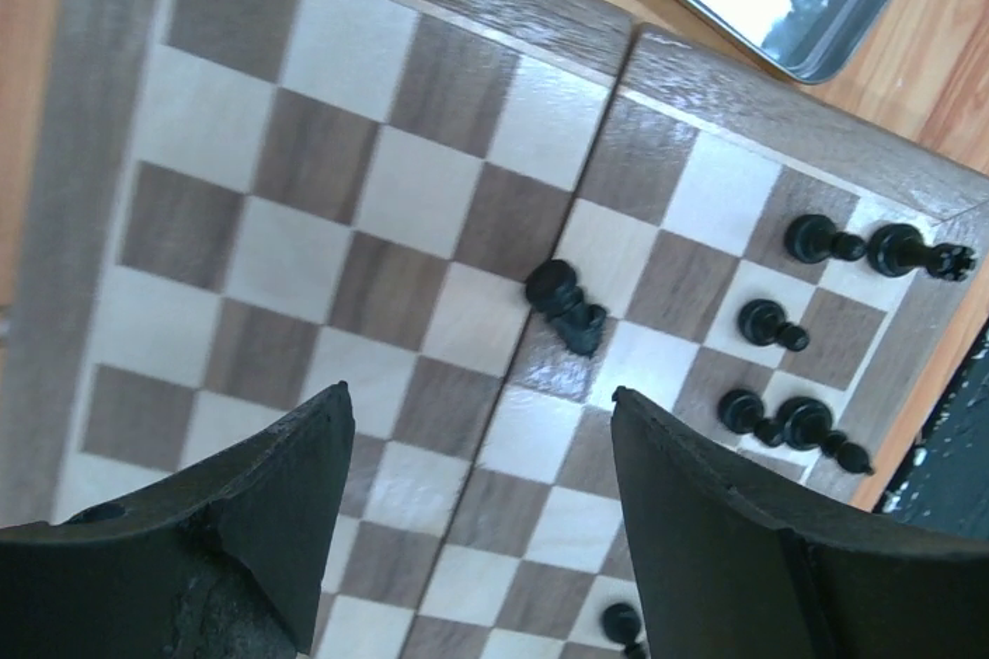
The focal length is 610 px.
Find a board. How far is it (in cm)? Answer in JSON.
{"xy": [45, 310], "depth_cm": 17.2}
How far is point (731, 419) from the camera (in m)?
0.203
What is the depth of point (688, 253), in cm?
19.0
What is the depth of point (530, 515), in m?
0.209
